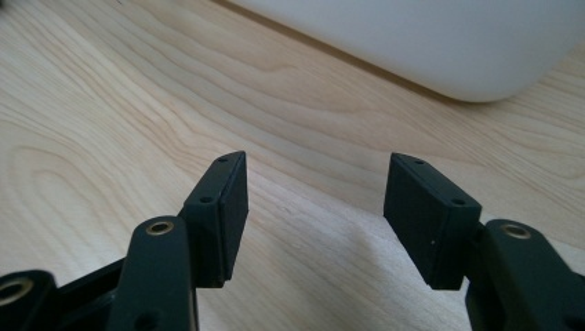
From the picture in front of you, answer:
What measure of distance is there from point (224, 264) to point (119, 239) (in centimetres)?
7.6

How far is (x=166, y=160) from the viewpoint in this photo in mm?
143

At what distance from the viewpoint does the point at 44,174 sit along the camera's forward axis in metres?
0.14

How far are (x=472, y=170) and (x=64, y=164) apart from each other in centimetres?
19.2

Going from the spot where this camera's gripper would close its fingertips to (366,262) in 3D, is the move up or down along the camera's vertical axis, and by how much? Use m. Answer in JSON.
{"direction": "down", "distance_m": 0.032}

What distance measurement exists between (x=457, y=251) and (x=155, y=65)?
177mm

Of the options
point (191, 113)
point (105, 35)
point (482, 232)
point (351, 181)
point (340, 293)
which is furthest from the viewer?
point (105, 35)

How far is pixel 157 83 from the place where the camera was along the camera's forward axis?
168mm

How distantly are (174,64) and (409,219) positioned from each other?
0.15 m

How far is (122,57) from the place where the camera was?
0.591 feet

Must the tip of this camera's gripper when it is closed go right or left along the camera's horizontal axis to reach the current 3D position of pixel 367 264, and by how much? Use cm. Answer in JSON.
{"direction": "right", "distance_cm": 2.1}

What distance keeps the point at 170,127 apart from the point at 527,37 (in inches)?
6.22

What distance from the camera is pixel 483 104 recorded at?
0.15 m

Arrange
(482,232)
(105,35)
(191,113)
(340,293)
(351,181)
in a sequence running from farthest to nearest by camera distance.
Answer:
1. (105,35)
2. (191,113)
3. (351,181)
4. (340,293)
5. (482,232)

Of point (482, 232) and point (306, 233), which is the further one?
point (306, 233)

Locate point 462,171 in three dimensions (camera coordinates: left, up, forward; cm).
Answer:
(-7.7, -0.3, 13.5)

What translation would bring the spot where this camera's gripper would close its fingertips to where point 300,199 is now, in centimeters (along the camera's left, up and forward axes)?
(0.5, -0.8, 1.9)

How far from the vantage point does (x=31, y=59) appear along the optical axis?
182 mm

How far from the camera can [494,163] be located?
136 millimetres

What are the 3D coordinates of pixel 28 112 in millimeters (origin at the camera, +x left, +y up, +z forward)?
(143, 29, 161)

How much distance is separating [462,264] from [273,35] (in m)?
0.16

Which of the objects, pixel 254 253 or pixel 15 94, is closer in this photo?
pixel 254 253

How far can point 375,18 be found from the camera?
0.14m

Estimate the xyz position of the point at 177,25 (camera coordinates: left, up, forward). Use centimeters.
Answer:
(7.4, 9.1, 19.3)

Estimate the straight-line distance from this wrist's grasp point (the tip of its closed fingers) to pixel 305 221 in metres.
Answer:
0.02

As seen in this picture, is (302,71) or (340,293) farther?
(302,71)

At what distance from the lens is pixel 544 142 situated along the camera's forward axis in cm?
14.1
